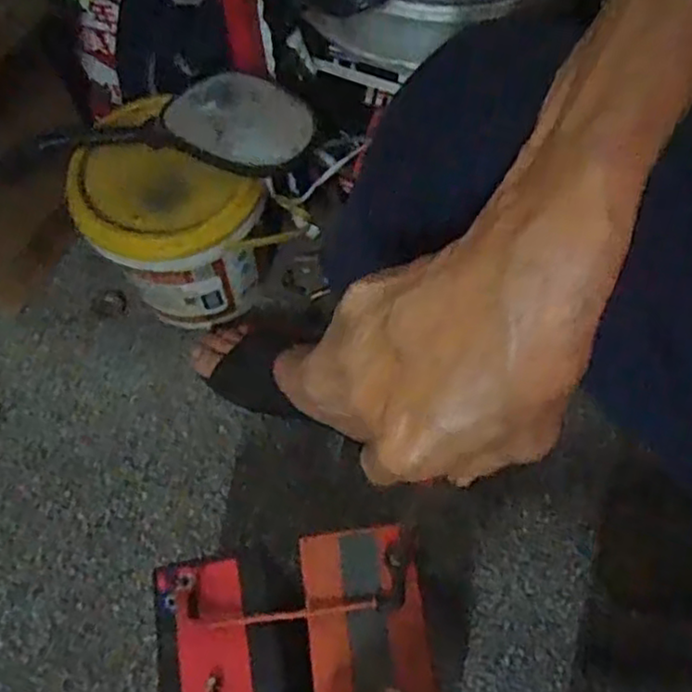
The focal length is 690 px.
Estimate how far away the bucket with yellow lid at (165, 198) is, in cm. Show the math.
Edges: (78, 148), (243, 313)
True span ≈ 22.4 cm
Span in the image = √((243 − 78)² + (313 − 148)²) = 233 px
Depth = focal length × true span ÷ span in the image = 690 × 22.4 ÷ 233 = 66.3 cm
